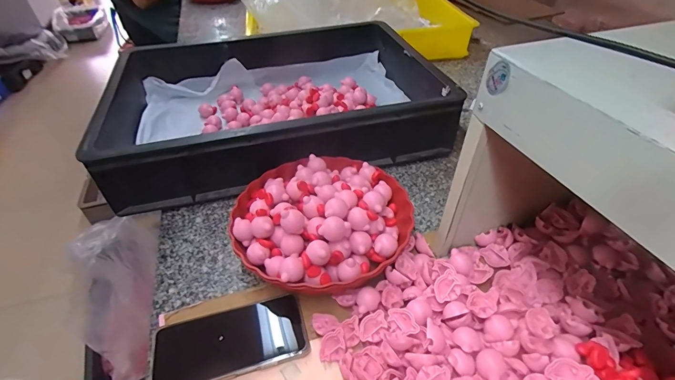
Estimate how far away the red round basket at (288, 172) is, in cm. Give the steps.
Opposite edges: (228, 225), (413, 225)
Physical size: about 25.4 cm
Apparent size = 413 - 228 = 185 px
Focal length: about 350 px
Distance from the camera = focal length * physical size / apparent size = 350 * 25.4 / 185 = 48.1 cm
